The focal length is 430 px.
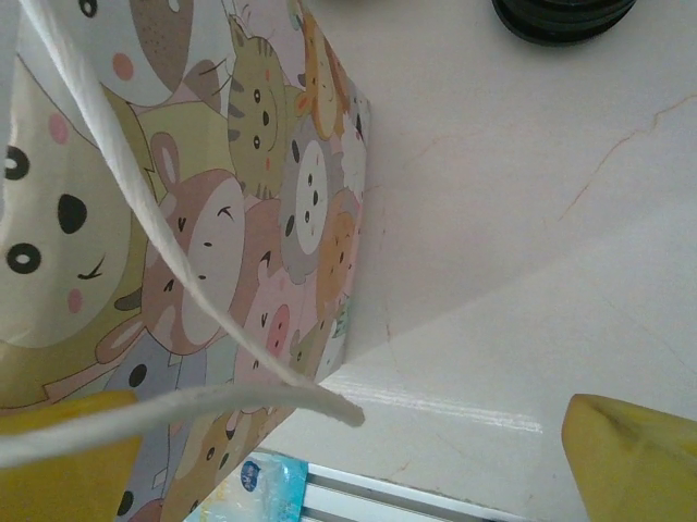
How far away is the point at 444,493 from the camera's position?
0.319 meters

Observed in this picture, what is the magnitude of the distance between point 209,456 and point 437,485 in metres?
0.225

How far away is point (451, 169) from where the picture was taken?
310 mm

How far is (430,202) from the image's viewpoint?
12.40 inches

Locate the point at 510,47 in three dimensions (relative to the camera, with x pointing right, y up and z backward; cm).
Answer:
(11.4, 14.9, -29.5)

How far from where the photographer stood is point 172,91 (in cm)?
11.5

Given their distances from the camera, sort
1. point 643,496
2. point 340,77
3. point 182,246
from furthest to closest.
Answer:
point 340,77, point 182,246, point 643,496

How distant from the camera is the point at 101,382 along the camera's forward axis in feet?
0.334

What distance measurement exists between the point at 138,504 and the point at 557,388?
0.887 ft

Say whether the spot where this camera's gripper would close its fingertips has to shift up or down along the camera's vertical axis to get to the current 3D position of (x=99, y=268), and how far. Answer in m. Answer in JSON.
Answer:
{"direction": "up", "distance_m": 0.032}

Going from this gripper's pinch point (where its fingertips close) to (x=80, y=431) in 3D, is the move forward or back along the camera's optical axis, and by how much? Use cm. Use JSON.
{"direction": "back", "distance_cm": 1.9}

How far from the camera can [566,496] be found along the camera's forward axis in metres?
0.295

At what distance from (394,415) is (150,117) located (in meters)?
0.282

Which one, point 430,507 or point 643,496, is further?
point 430,507

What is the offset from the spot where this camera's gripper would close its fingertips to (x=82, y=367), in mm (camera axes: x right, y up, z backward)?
(-61, 10, -1)

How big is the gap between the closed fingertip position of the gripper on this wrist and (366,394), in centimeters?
25.0

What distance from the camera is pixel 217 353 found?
0.151 m

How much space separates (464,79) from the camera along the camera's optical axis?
0.999ft

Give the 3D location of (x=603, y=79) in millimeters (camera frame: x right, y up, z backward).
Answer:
(170, 120, -280)

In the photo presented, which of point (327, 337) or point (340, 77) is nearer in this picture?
point (340, 77)

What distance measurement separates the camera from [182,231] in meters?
0.124

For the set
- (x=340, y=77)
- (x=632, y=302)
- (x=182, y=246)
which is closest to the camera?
(x=182, y=246)

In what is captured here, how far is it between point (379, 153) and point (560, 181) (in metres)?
0.128

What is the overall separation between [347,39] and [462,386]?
0.276 meters

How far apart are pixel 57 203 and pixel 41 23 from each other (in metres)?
0.034

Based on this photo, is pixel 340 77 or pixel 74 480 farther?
pixel 340 77

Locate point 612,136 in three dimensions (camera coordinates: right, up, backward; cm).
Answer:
(17.6, 8.2, -28.0)
